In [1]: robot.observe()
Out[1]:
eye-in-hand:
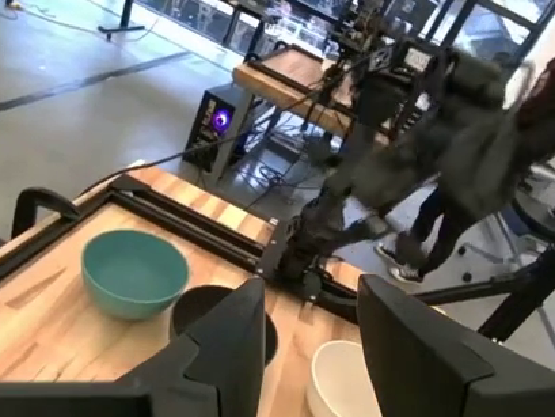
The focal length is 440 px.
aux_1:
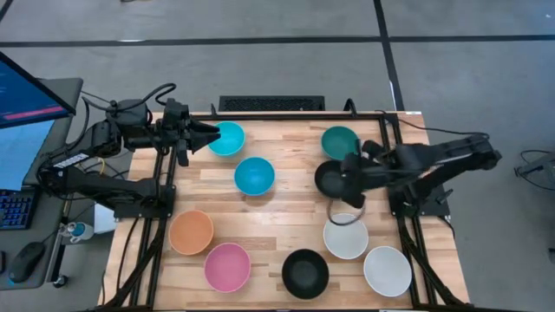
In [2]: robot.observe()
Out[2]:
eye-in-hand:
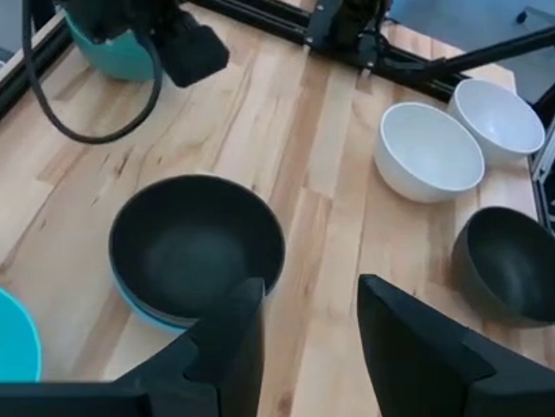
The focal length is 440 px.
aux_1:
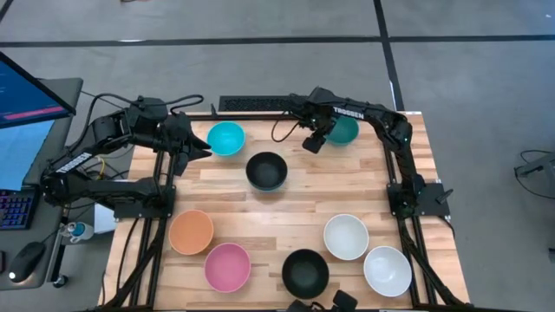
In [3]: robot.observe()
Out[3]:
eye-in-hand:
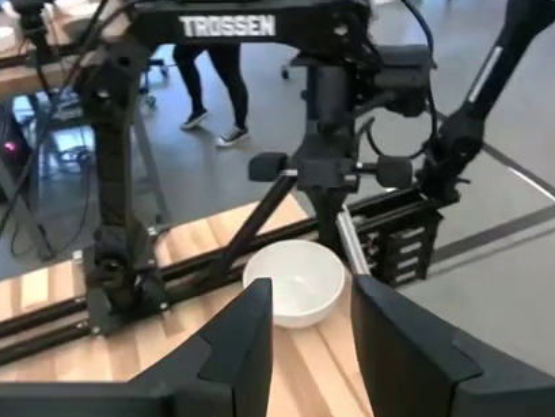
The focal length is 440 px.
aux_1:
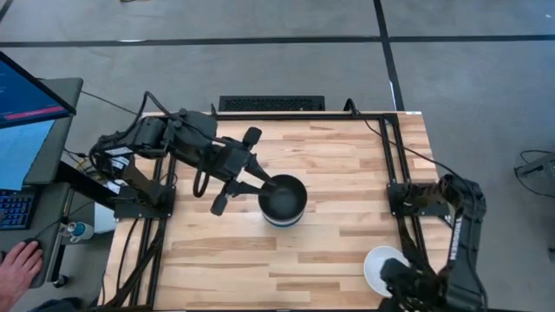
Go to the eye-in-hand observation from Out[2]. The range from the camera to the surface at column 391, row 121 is 608 millimetres.
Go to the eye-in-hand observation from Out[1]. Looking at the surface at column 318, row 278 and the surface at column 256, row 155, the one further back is the surface at column 256, row 155.
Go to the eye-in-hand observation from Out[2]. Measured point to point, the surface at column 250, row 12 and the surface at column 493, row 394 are 774 millimetres apart.
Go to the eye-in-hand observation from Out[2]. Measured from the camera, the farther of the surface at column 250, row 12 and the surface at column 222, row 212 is the surface at column 250, row 12.
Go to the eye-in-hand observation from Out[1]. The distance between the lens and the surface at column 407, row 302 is 88 millimetres.
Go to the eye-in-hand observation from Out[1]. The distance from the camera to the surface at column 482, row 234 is 3943 millimetres.
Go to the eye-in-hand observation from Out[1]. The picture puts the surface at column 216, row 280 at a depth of 764 millimetres.
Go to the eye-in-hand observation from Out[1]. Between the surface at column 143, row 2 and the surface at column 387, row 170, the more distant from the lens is the surface at column 143, row 2.
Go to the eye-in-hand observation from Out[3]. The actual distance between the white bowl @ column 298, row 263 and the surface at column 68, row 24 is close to 1769 millimetres.
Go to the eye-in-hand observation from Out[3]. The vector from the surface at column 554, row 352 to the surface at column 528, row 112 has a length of 1850 millimetres.
